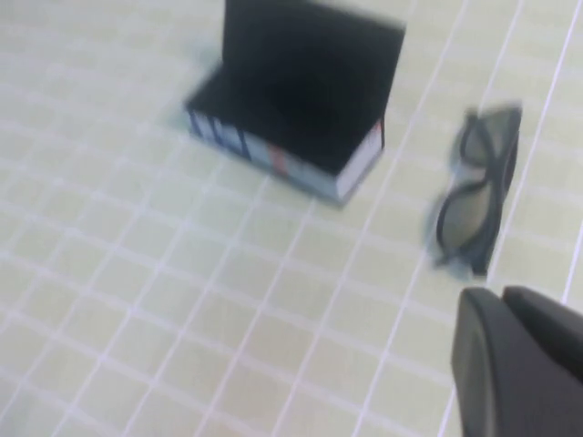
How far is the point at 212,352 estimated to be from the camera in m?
0.405

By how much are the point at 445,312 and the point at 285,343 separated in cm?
11.6

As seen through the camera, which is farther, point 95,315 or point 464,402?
point 95,315

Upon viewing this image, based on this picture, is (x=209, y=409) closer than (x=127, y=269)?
Yes

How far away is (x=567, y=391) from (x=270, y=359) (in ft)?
1.086

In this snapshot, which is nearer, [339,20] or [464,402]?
[464,402]

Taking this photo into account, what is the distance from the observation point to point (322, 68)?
17.19 inches

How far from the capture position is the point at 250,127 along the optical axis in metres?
0.458

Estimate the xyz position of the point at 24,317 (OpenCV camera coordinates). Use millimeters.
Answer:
(-216, 71, 454)

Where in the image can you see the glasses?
(477, 199)

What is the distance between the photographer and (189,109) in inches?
19.03

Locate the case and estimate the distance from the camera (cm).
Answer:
[295, 101], 46.2 cm

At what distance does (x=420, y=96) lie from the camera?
491 mm

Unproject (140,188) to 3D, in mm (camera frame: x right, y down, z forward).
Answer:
(-134, -38, 497)

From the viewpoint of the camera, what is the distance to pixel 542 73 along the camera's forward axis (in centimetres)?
47.7

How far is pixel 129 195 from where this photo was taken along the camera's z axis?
49.5 centimetres

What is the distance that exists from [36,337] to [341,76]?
316mm

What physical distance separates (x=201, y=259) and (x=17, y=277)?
6.47 inches

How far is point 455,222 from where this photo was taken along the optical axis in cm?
42.2
